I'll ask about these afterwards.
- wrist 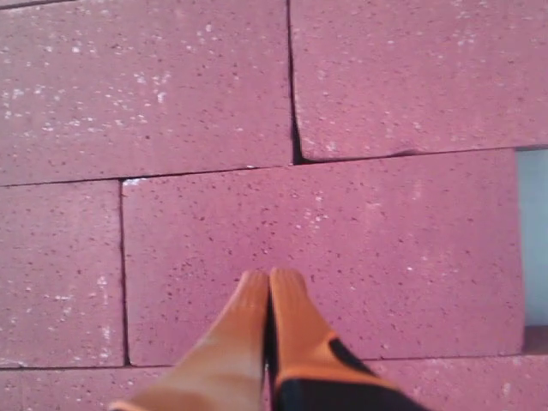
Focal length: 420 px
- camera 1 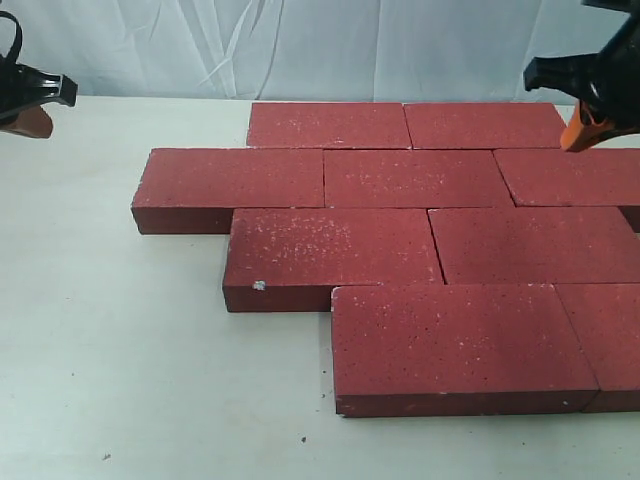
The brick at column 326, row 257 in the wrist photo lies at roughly twenty-six centimetres from the camera.
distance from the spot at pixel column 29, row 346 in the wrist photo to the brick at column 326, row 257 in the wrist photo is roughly twenty centimetres
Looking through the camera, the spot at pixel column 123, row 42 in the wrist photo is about twenty-seven centimetres away.
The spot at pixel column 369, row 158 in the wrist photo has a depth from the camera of twenty-five centimetres.
